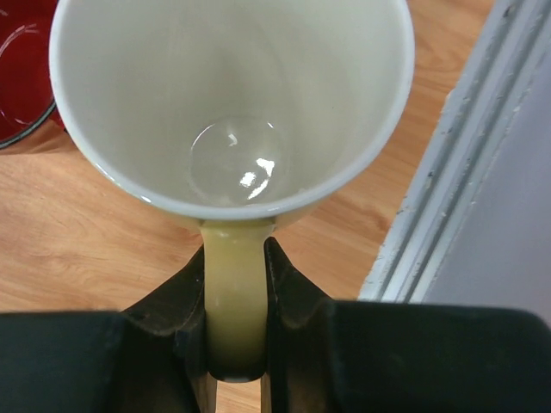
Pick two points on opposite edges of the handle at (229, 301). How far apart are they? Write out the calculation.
Actual size ≈ 1.5 cm
Edges: (205, 301), (267, 301)
Size in pixels = 267 - 205 = 62 px
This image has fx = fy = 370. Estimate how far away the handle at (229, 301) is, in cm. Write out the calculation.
Distance from the camera = focal length × actual size / size in pixels = 370 × 1.5 / 62 = 9.0 cm
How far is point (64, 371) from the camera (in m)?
0.03
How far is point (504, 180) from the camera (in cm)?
24.3
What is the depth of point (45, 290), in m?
0.24
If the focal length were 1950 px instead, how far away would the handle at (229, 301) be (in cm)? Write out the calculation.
Distance from the camera = focal length × actual size / size in pixels = 1950 × 1.5 / 62 = 47.2 cm
